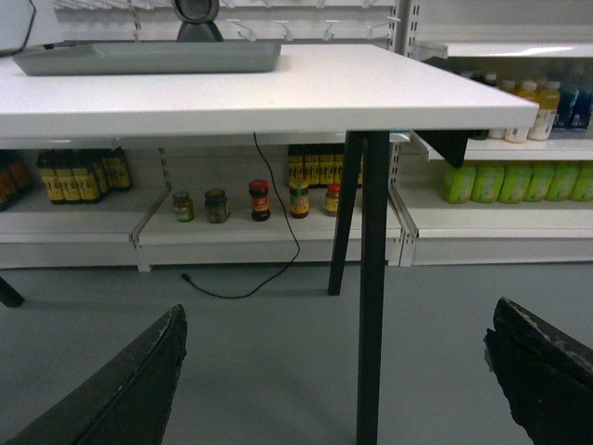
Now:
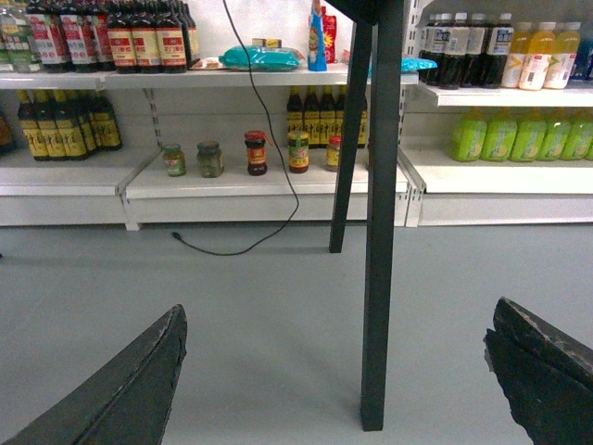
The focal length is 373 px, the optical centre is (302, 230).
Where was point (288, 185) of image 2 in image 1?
[289, 232]
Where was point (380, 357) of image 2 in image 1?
[372, 415]
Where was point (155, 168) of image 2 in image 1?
[165, 212]
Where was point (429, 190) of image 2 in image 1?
[421, 235]
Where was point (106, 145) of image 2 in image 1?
[117, 186]
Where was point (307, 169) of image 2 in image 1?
[307, 214]
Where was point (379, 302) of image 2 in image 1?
[370, 370]
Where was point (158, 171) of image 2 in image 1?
[168, 216]
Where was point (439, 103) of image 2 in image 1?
[430, 157]
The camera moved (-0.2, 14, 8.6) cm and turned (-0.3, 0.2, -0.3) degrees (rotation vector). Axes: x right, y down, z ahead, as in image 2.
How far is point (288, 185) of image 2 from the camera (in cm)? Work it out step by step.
Same point in image 1: (289, 232)
Lens distortion: small
Corrected for the turn = (289, 232) rotated by (0.3, -0.2, 0.3) degrees = (288, 230)
Shift in y = 230 - 185 = 45 px
Pixels from centre = 230 - 230 = 0 px
Depth = (focal length · move down - pixels from centre · move ahead) / shift = (373 · 14 - 0 · 8.6) / 45 = (5222 - 0) / 45 = 5222 / 45 = 116.0 cm
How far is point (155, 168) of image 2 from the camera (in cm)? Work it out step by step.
Same point in image 1: (165, 212)
Lens distortion: small
Corrected for the turn = (165, 212) rotated by (0.3, -0.2, 0.3) degrees = (164, 209)
Shift in y = 209 - 168 = 41 px
Pixels from centre = 209 - 230 = -21 px
Depth = (focal length · move down - pixels from centre · move ahead) / shift = (373 · 14 - (-21) · 8.6) / 41 = (5222 - (-180.6)) / 41 = 5402.6 / 41 = 131.8 cm
